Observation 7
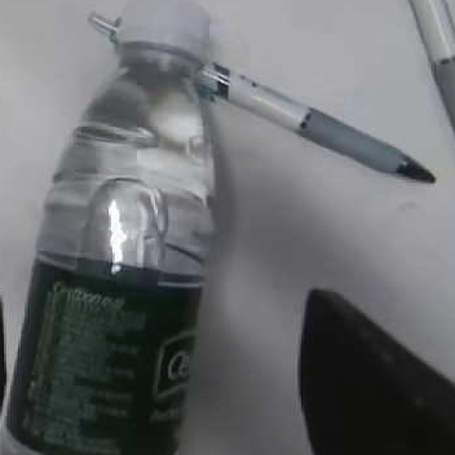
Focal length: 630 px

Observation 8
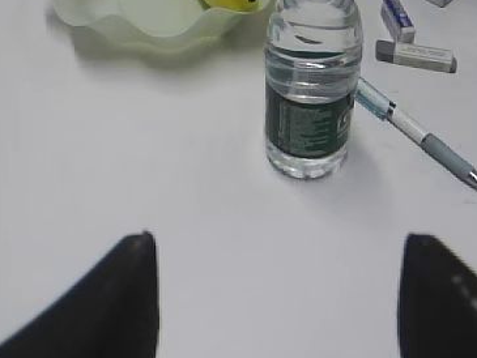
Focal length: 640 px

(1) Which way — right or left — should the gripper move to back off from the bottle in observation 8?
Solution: left
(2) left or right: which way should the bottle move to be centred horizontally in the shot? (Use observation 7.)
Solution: right
